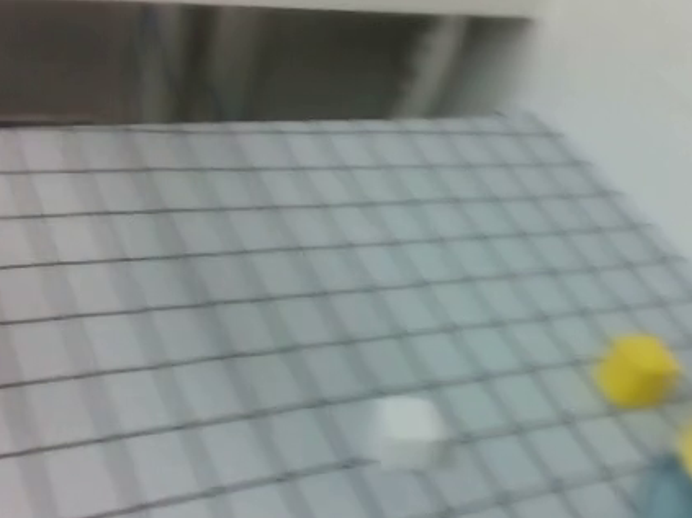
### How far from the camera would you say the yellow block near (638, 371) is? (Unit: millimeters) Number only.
637

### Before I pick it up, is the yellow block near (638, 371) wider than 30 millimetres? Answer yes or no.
Yes

